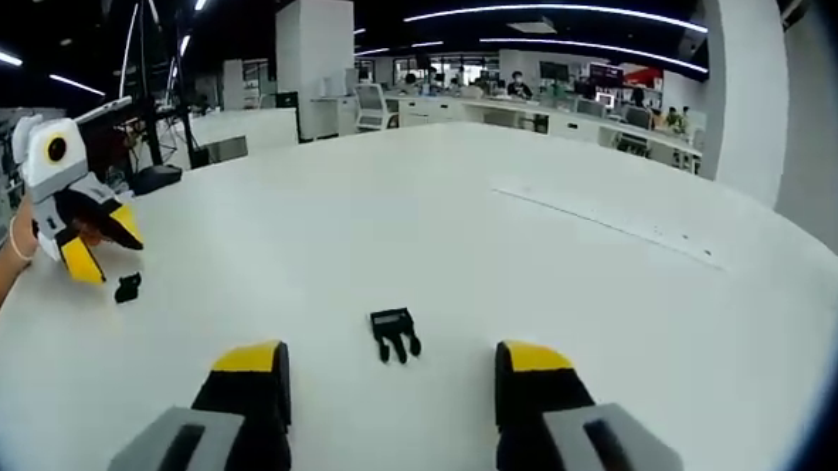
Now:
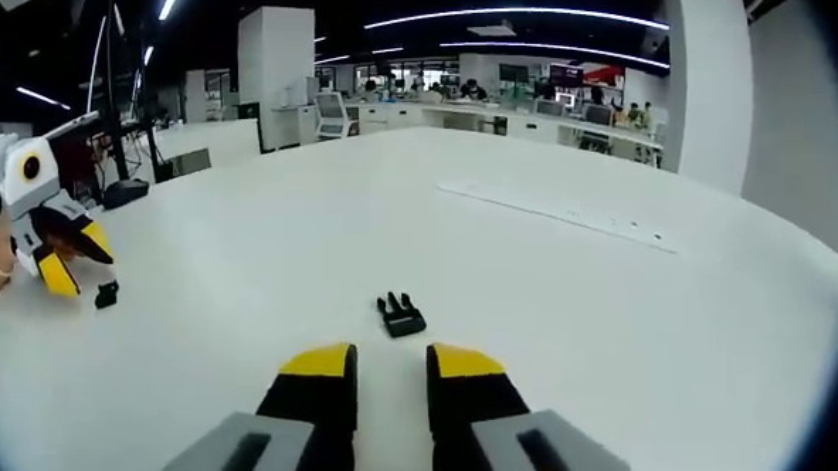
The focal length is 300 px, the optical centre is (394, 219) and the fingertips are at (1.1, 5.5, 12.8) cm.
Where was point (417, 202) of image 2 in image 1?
[464, 201]
